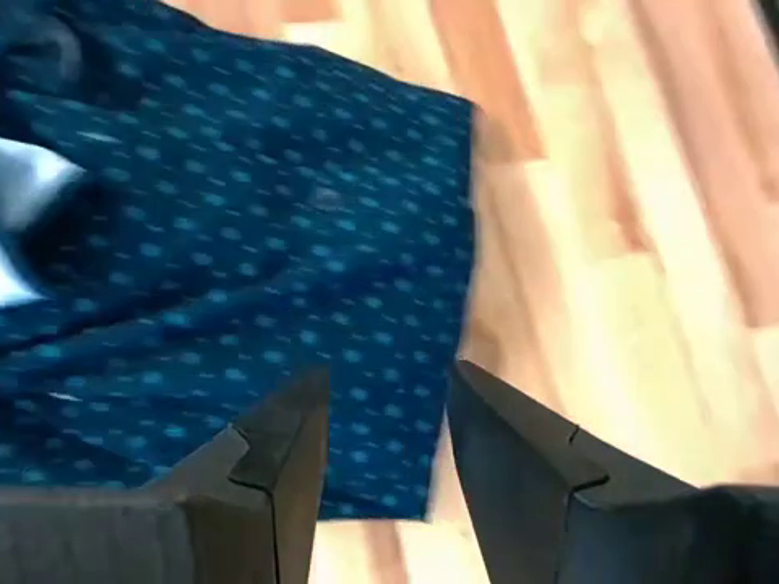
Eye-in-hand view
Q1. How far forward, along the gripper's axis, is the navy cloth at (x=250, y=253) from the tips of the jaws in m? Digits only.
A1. 0.126

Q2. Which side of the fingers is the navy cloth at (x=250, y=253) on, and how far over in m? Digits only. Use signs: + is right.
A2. -0.052

